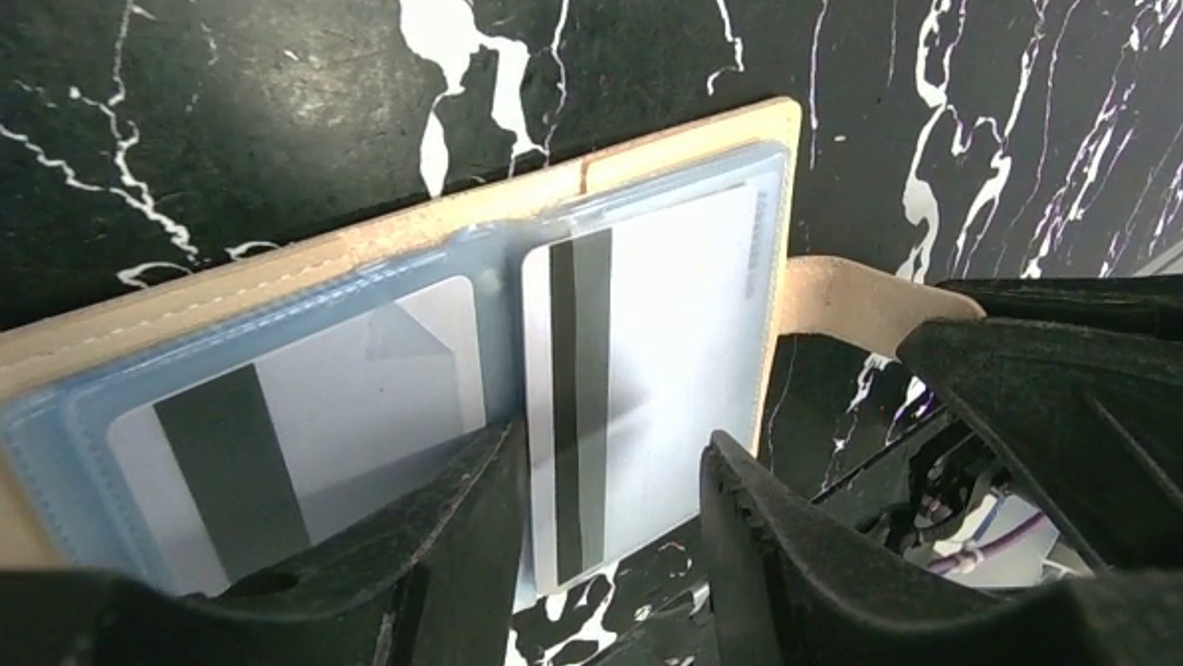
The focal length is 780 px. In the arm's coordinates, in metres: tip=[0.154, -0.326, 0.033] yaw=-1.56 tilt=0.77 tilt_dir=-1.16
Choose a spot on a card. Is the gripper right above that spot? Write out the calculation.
Card: at (252, 462)
Spot straight below the gripper: (582, 425)
Offset right in the picture ≈ -0.058 m
Offset up in the picture ≈ 0.024 m, after correcting for the viewing angle (in raw pixels, the point is below the landing spot)
Picture right, in the arm's axes = (cos(yaw), sin(yaw)) = (cos(-1.56), sin(-1.56)) = (0.011, -1.000)
Picture up, in the arm's axes = (-sin(yaw), cos(yaw)) = (1.000, 0.011)
Move = offset right × picture right + offset up × picture up = -0.058 × (0.011, -1.000) + 0.024 × (1.000, 0.011) = (0.023, 0.058) m
Goal = tip + move = (0.154, -0.326) + (0.023, 0.058) = (0.177, -0.268) m
Distance to move = √(0.023² + 0.058²) = 0.062 m
Lined up (within 0.02 m)? 0.062 ≥ 0.02, so no
